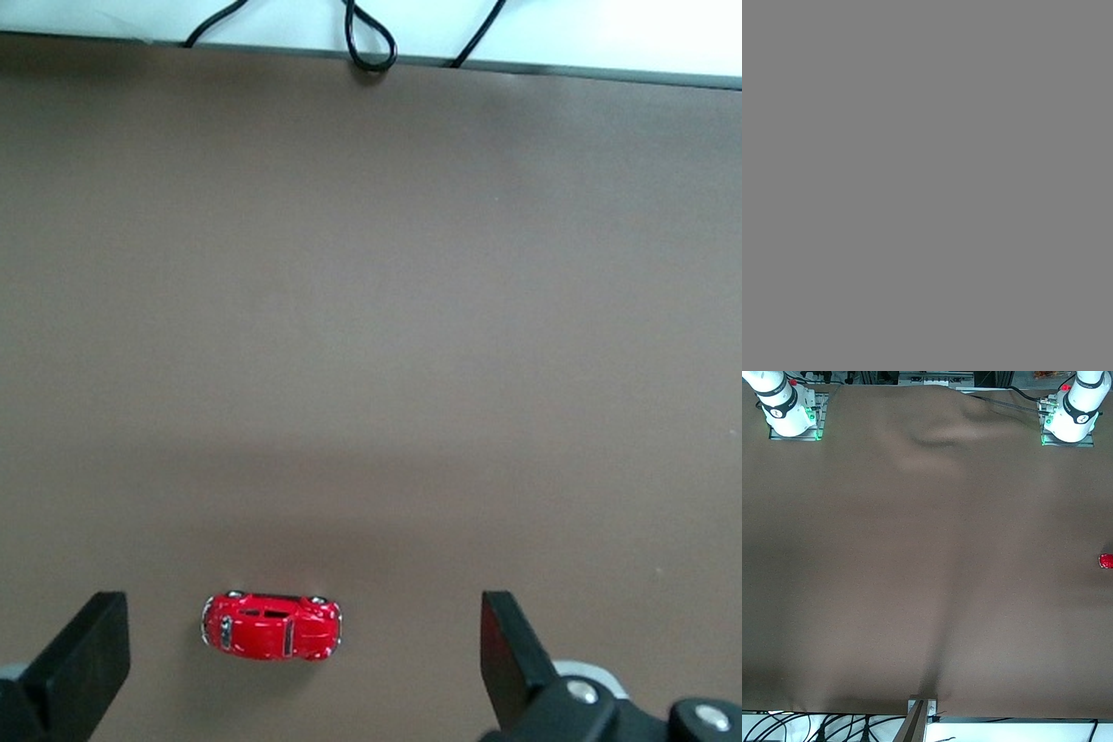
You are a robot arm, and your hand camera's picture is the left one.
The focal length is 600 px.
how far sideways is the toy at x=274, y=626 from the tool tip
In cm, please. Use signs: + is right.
-4.4
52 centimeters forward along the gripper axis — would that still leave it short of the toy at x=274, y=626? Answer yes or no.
No
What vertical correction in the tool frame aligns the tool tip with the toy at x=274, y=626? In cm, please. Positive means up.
-15.6
